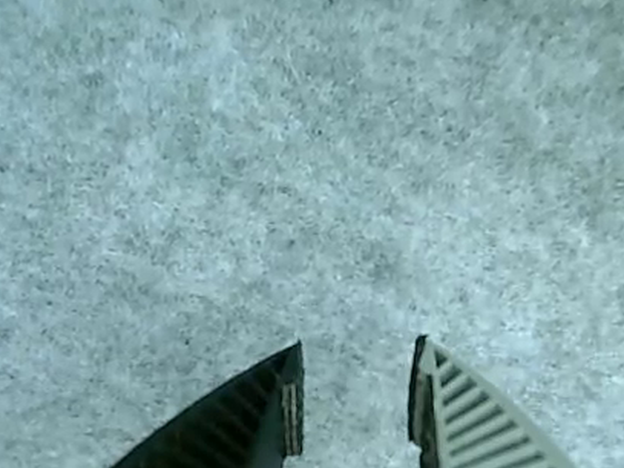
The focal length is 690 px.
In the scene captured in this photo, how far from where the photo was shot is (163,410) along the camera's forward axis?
0.536ft

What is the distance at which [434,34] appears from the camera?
13.2 cm

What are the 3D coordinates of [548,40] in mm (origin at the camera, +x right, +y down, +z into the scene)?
(45, -36, 132)

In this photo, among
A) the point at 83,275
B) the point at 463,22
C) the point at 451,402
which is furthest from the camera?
the point at 83,275

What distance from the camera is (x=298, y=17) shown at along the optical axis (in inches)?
5.18

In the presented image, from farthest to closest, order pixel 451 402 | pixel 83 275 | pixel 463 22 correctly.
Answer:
1. pixel 83 275
2. pixel 463 22
3. pixel 451 402

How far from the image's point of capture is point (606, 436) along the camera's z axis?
0.163 metres

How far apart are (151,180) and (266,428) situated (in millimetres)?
60

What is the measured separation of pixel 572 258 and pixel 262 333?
7.0cm

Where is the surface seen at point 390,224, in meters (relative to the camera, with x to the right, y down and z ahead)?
(0.016, -0.002, 0.145)

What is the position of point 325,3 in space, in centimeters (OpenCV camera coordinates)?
(0.3, -4.2, 13.1)

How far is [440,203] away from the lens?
0.144m

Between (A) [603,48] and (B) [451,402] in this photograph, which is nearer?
(B) [451,402]

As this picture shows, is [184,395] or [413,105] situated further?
[184,395]

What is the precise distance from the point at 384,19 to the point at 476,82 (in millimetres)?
21

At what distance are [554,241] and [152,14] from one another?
92mm

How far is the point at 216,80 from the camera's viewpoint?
0.446 feet

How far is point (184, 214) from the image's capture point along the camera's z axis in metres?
0.145

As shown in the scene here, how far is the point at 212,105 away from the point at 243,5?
0.063 feet

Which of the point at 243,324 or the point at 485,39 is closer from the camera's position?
the point at 485,39

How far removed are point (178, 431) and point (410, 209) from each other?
67 mm

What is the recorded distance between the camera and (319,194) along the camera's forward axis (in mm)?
143

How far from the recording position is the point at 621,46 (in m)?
0.132
